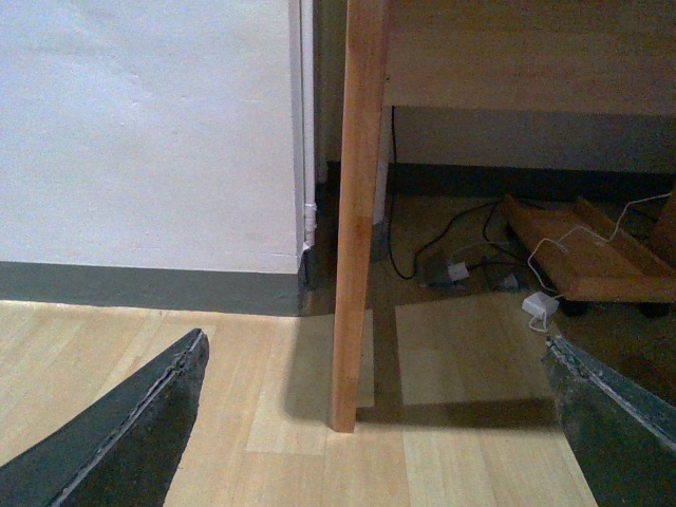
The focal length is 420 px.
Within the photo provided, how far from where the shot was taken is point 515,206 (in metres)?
1.150

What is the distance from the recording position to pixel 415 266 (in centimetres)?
109.4

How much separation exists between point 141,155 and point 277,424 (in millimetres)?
521

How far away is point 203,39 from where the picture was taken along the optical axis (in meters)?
0.643

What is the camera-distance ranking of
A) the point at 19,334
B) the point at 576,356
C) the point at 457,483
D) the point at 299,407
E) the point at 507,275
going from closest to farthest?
the point at 576,356 < the point at 457,483 < the point at 299,407 < the point at 19,334 < the point at 507,275

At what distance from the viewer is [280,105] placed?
2.318 feet

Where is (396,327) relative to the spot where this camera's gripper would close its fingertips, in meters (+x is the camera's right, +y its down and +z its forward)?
(0.116, 0.123, 0.791)

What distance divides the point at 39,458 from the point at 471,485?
0.661 meters

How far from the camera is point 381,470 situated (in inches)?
24.39

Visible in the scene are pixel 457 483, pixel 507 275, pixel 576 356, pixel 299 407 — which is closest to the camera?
pixel 576 356

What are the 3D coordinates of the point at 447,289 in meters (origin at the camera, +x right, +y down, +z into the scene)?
(0.266, 0.074, 1.021)

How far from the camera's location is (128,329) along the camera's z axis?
2.911 ft

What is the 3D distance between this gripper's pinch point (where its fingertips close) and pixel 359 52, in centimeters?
35.0

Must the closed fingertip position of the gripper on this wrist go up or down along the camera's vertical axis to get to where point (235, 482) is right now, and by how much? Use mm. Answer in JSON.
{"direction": "down", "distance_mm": 302}

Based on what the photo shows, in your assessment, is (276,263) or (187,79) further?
(276,263)

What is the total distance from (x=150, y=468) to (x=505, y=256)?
3.869ft

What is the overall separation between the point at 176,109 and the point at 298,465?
0.601m

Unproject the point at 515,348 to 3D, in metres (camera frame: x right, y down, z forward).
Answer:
(0.365, 0.181, 0.859)

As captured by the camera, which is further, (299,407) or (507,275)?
(507,275)

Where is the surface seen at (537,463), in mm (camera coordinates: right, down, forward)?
(304, 310, 636)

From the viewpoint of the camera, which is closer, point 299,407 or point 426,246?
point 299,407

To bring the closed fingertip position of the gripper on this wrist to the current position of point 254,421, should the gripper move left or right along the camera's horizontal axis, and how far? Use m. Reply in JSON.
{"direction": "left", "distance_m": 0.148}

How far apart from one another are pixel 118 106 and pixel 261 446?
1.974 ft

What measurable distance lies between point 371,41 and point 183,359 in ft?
1.207

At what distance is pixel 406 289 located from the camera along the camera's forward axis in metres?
1.015

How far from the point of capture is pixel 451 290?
101.7 centimetres

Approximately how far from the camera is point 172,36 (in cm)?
63.9
